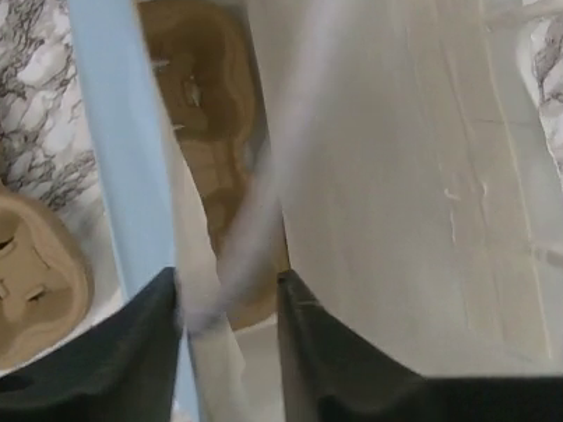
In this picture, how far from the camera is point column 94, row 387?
around 0.070 m
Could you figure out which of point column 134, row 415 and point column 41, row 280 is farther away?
point column 41, row 280
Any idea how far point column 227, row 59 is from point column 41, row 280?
around 0.205 m
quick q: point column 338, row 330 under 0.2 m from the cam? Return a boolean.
true
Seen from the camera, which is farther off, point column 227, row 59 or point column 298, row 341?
point column 227, row 59
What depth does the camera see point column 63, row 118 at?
around 0.395 m
